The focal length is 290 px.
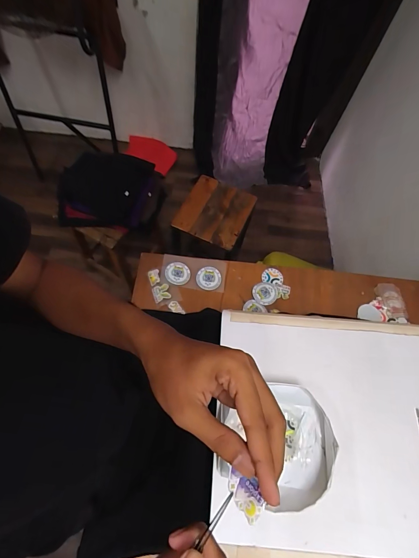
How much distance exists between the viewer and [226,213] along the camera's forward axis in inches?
48.91

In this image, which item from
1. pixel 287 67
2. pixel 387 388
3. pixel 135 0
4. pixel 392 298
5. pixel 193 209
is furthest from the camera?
pixel 287 67

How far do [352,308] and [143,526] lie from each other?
0.706 m

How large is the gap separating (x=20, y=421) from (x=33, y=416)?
1.5 centimetres

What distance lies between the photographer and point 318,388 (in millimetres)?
557

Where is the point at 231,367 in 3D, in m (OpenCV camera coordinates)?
(0.016, 0.068, 0.223)

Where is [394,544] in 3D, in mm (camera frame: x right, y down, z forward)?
(282, 405, 445)

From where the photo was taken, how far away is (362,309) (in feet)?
2.648

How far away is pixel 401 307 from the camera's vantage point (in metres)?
0.808

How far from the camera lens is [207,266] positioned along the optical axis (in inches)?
32.11

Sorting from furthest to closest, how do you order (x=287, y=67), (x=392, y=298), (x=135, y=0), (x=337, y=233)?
(x=337, y=233) → (x=287, y=67) → (x=135, y=0) → (x=392, y=298)

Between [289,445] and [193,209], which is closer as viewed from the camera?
[289,445]

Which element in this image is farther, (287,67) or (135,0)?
(287,67)

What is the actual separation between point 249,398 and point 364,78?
2318mm

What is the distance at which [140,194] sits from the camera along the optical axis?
3.543 ft

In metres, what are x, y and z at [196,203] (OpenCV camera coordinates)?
(-0.055, -0.323, 1.246)

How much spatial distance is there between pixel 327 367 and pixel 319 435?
12.4cm

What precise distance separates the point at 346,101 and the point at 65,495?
2421 millimetres

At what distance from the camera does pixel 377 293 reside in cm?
82.5

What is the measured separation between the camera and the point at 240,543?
1.448ft

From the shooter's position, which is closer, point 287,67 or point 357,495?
point 357,495

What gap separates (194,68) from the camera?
5.600 feet

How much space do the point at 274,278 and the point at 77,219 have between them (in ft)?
2.581
